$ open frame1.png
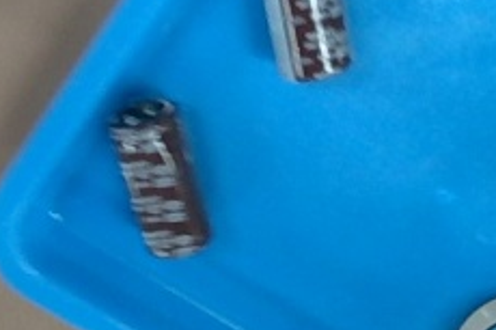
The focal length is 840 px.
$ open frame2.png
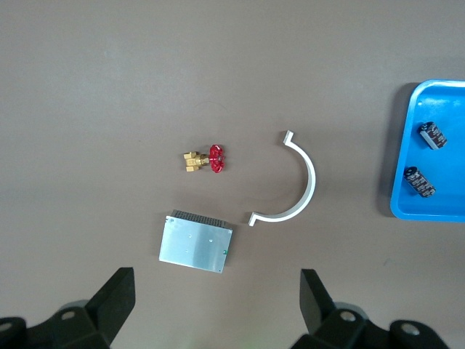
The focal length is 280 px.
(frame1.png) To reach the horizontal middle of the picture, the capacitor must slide right.
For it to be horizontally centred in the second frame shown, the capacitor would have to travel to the left.
